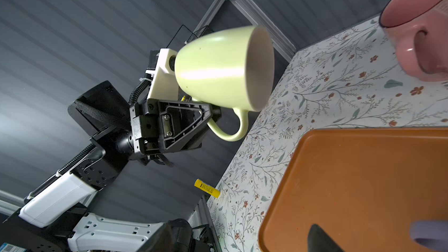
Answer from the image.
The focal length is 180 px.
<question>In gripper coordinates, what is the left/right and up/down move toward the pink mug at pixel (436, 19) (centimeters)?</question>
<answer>23.1 centimeters right; 10.3 centimeters up</answer>
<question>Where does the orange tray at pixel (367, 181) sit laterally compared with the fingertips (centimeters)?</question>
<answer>19.7 centimeters right</answer>
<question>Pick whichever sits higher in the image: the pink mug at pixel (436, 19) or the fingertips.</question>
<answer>the pink mug at pixel (436, 19)</answer>
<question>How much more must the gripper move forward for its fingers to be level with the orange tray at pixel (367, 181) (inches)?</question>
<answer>5.8 inches</answer>
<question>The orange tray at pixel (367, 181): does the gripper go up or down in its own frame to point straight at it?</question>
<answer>down</answer>
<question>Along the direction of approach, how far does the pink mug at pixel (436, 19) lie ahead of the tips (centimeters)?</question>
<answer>17.6 centimeters</answer>
